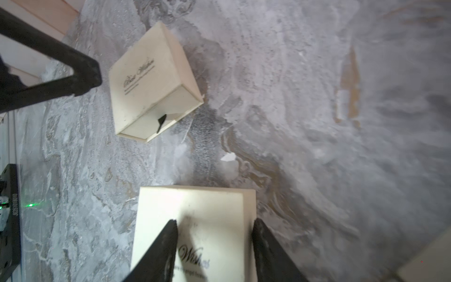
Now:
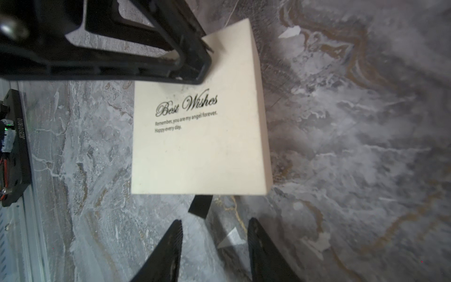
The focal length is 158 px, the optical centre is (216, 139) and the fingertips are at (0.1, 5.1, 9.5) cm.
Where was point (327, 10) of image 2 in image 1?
[252, 144]
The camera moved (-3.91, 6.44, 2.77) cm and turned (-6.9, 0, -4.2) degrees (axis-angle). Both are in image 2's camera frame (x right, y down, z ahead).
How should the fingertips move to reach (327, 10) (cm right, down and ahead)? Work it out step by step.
Same point in image 1: (252, 144)
Lens distortion: small
Corrected for the turn = (252, 144) rotated by (6.9, 0, 4.2) degrees = (252, 128)
Parallax in y = 128 − 10 = 118 px
Pixels from centre = 128 − 139 = -11 px
Depth = (focal length × move down − pixels from centre × move ahead) ÷ parallax = (158 × 6.44 − (-11) × 2.77) ÷ 118 = (1017.52 − (-30.47)) ÷ 118 = 1047.99 ÷ 118 = 8.9 cm
Right of the camera ≈ 6.3 cm
Down from the camera ≈ -6.8 cm
From the fingertips = (right, down, depth) − fingertips = (6.3, -6.8, 8.9) − (0.1, 5.1, 9.5) = (6.2, -11.9, -0.6) cm
Would the fingertips close on that exact spot? no
